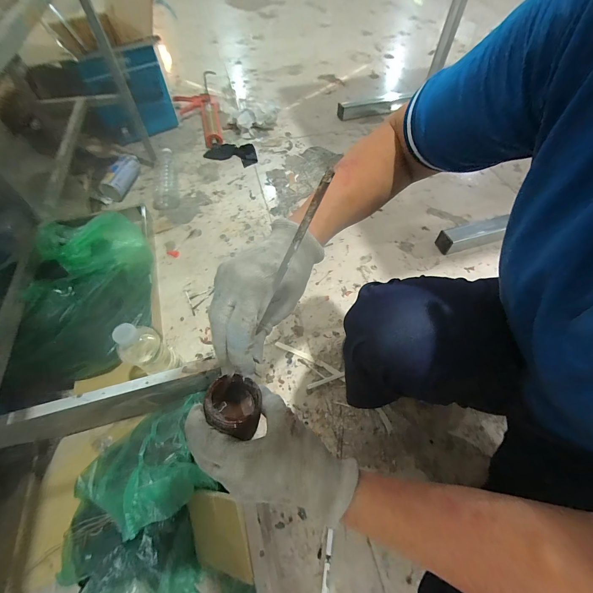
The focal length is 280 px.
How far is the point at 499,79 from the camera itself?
7.97 inches

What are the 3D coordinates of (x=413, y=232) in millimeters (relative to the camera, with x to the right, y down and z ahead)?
(339, -185, 821)

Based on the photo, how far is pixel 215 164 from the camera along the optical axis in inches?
38.98

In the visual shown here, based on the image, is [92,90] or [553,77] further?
[92,90]

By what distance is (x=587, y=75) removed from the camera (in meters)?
0.160

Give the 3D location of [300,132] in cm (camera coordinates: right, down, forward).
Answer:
(1.5, -62.8, 108.9)

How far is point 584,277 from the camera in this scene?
0.640 feet

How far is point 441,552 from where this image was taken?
20.5 cm

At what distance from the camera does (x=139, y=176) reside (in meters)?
0.943

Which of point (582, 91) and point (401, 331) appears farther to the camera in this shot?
point (401, 331)

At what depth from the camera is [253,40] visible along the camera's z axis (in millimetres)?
1521

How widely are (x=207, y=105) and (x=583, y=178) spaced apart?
125.2 cm

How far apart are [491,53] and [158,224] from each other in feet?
2.686

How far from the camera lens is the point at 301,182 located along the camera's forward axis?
0.944 metres

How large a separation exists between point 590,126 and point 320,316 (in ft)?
1.807

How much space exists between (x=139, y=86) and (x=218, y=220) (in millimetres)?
557

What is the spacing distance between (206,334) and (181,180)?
0.580m

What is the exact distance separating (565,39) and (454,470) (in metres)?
0.604

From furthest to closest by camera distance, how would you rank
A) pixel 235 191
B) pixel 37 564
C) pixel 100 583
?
pixel 235 191
pixel 37 564
pixel 100 583

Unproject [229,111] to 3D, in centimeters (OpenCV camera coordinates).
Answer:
(-27.6, -76.6, 117.6)

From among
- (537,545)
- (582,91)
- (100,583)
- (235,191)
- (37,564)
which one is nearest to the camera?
(582,91)

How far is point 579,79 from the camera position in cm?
16.4

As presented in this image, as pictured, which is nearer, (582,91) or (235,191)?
(582,91)
